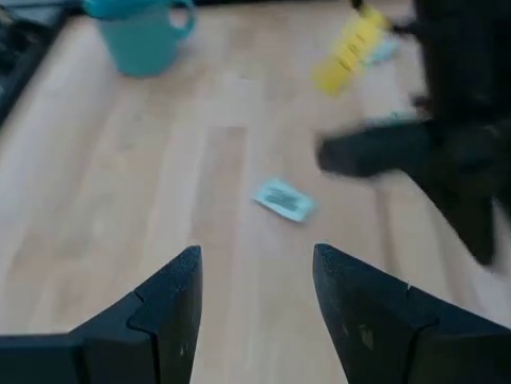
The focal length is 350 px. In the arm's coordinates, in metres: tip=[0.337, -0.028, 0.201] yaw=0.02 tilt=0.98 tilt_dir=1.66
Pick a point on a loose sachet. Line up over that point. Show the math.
Loose sachet: at (284, 199)
Going straight down, the gripper lands at: (260, 369)
Gap right in the image ≈ 0.034 m
Gap up in the image ≈ 0.159 m
Image right, in the arm's axes = (cos(yaw), sin(yaw)) = (cos(0.02), sin(0.02)) = (1.000, 0.020)
Image up, in the arm's axes = (-sin(yaw), cos(yaw)) = (-0.020, 1.000)
Move = gap right × image right + gap up × image up = 0.034 × (1.000, 0.020) + 0.159 × (-0.020, 1.000) = (0.031, 0.160) m
New position = tip + move = (0.337, -0.028) + (0.031, 0.160) = (0.368, 0.132) m
Length of the move = √(0.031² + 0.160²) = 0.163 m
Already lined up (within 0.02 m)? 0.163 ≥ 0.02, so no
